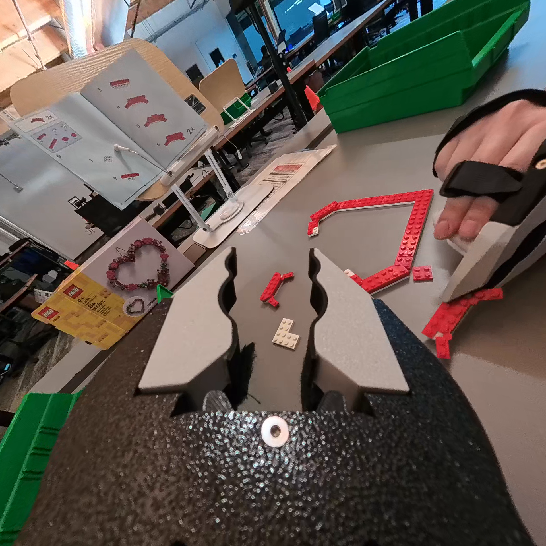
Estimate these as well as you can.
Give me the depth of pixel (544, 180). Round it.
~13 cm
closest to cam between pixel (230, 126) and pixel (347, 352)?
pixel (347, 352)
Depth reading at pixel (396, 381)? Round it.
~6 cm
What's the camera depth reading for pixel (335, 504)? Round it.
~4 cm
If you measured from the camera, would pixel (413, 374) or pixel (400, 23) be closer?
pixel (413, 374)
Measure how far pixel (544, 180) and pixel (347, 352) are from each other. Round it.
~16 cm
